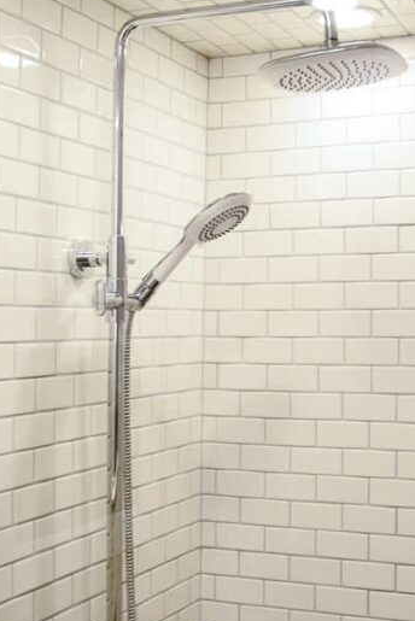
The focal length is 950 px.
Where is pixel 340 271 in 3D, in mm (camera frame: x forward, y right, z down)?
(1714, 241, -70)

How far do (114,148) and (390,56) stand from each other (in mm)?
552

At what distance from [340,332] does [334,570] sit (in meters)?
0.44

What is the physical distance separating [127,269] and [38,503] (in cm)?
49

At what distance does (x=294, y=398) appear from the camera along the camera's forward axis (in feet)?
5.80

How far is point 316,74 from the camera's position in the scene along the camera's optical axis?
1.62 metres

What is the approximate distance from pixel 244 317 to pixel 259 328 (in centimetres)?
4

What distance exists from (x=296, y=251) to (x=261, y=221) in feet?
0.28

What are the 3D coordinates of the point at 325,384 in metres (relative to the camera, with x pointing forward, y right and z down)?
(1.75, 0.22, 0.13)

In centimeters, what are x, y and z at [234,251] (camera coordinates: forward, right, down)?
(173, 5, -11)

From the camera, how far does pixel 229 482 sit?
6.00 feet

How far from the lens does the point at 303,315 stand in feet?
5.75

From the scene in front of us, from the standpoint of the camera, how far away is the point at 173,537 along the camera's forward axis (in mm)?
1860

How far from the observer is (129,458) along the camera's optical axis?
6.03ft

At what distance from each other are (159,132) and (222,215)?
0.22 m

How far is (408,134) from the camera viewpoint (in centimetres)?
162

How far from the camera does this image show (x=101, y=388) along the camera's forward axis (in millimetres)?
1818

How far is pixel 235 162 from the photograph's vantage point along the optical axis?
1.71m
